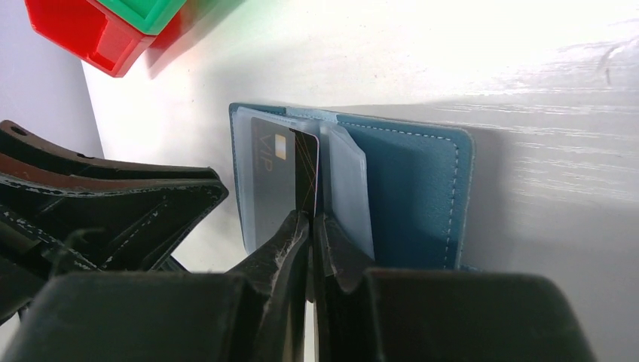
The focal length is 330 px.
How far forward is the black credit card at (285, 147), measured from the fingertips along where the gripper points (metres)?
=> 0.027m
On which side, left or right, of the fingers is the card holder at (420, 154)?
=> Right
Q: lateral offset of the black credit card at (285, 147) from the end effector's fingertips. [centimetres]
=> Left 1.2cm
